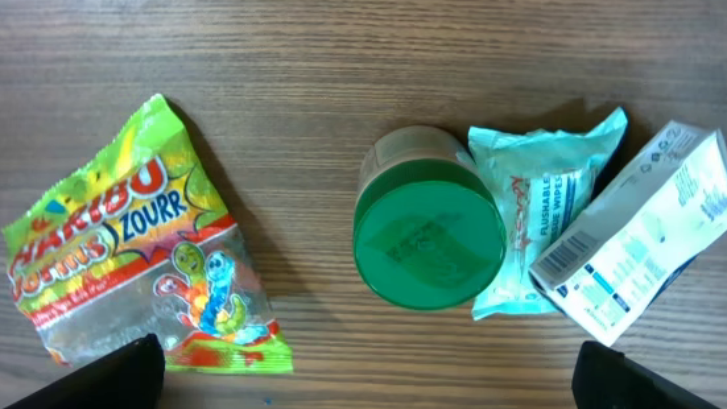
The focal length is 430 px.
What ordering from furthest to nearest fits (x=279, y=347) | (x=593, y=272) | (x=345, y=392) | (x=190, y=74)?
(x=345, y=392) > (x=279, y=347) > (x=190, y=74) > (x=593, y=272)

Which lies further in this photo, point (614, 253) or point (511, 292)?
point (511, 292)

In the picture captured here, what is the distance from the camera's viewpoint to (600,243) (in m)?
0.21

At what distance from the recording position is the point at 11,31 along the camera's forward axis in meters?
0.23

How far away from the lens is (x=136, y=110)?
249mm

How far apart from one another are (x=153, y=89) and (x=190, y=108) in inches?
0.89

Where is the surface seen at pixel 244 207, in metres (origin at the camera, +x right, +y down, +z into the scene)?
(-0.076, 0.002, 0.275)

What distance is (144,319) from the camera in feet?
0.82

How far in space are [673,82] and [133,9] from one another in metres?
0.29

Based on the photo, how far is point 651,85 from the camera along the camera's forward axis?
0.23 metres

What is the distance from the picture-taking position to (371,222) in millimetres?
181

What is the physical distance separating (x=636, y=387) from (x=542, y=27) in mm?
201

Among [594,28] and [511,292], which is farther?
[511,292]

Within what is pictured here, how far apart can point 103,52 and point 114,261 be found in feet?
0.38

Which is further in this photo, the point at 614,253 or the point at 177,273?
the point at 177,273

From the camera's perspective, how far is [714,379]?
32.3 cm

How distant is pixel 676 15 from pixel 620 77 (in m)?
0.04

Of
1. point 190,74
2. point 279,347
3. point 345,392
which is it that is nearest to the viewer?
point 190,74

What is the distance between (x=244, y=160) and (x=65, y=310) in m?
0.12

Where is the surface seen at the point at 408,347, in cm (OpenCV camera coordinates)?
(3.4, 10.7, 32.0)

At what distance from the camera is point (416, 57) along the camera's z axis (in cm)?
23.1

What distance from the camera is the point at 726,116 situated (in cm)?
23.9

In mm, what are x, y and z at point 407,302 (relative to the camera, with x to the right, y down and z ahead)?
(20, 45, 198)
